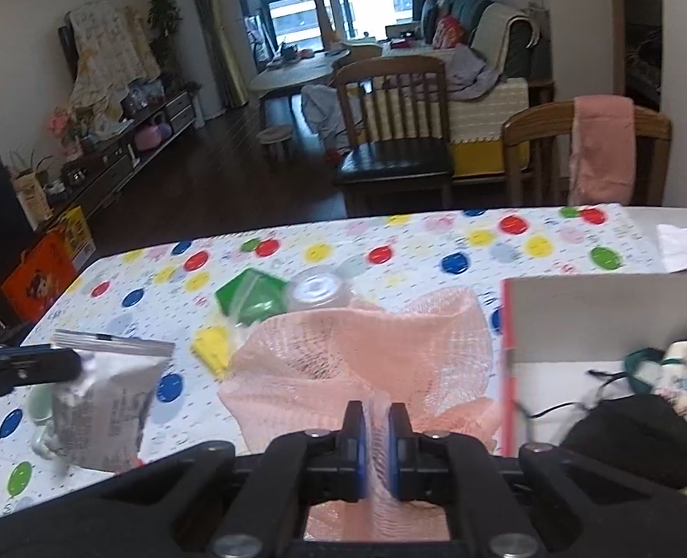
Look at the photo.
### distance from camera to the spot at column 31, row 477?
44 cm

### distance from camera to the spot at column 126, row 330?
64 cm

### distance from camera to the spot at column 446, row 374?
15 cm

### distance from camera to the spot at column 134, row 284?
74 cm

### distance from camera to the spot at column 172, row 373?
54 cm

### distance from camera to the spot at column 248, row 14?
436 cm

